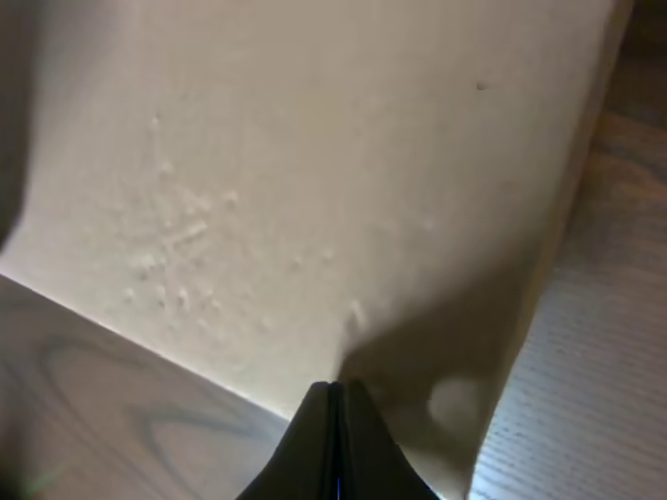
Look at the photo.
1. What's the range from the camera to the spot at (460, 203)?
around 3.8 in
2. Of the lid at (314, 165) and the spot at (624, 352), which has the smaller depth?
the lid at (314, 165)
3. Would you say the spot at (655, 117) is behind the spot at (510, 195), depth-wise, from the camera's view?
yes
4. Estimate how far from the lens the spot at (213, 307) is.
around 4.8 in
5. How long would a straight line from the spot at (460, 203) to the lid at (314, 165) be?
around 1.4 in
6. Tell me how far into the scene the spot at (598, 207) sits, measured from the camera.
around 7.0 in
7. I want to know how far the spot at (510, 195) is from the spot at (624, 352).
around 5.0 in
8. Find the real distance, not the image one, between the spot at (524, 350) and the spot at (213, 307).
around 5.5 in
